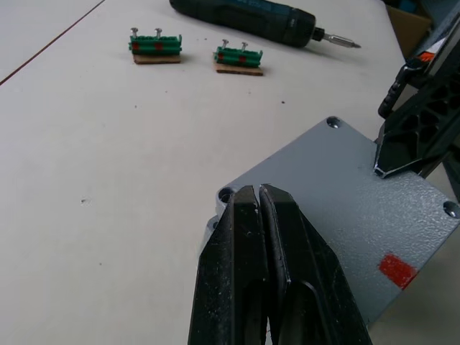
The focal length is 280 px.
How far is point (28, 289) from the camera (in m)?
0.14
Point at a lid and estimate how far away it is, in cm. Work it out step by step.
Location: (374, 236)
Edges: (288, 144), (417, 271)
Size in pixels = √((417 - 288)² + (271 - 144)²) = 181 px
True size ≈ 7.1 cm
Distance from the camera = focal length × true size / size in pixels = 280 × 7.1 / 181 = 11.0 cm
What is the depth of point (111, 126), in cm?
20.9
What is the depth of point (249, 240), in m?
0.07
